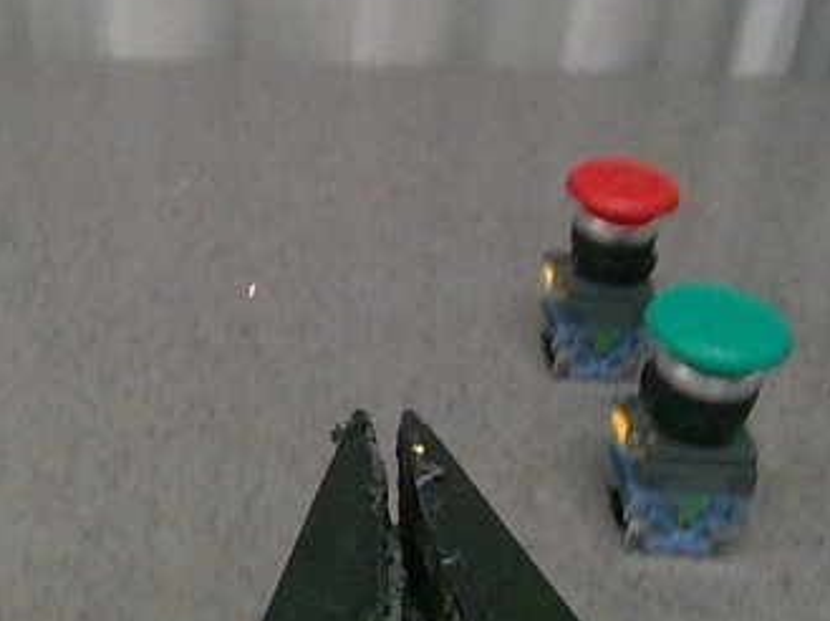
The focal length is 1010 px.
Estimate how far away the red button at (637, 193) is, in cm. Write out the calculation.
Physical span ~ 3.5 cm
Opposite edges: (571, 193), (677, 193)
Span in pixels = 677 - 571 = 106 px
Distance from the camera = focal length * physical span / span in pixels = 1010 * 3.5 / 106 = 33.3 cm
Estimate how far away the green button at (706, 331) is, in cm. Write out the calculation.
Physical span ~ 3.5 cm
Opposite edges: (649, 331), (788, 331)
Span in pixels = 788 - 649 = 139 px
Distance from the camera = focal length * physical span / span in pixels = 1010 * 3.5 / 139 = 25.4 cm
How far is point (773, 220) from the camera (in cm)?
48.3
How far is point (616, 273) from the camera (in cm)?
34.9
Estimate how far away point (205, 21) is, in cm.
67.6
